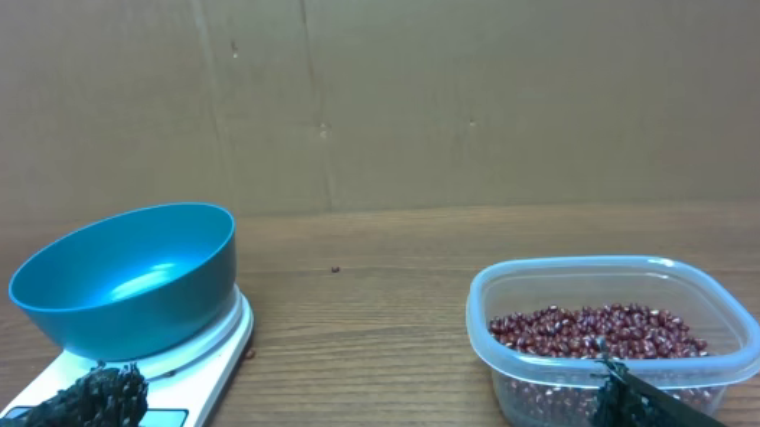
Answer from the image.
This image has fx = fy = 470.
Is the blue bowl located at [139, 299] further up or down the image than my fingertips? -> In the image, the blue bowl located at [139, 299] appears further up.
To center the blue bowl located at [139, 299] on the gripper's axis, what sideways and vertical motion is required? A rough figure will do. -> In the tool frame, pointing the fingers straight at the blue bowl located at [139, 299] calls for a shift of 16 centimeters to the left and 10 centimeters down.
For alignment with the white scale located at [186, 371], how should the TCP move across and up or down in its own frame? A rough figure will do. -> Move the gripper 14 centimeters to the left and 17 centimeters down.
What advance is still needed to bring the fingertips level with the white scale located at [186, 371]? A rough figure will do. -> It's 20 centimeters.
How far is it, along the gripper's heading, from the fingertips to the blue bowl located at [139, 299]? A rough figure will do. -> Looks like 18 centimeters.
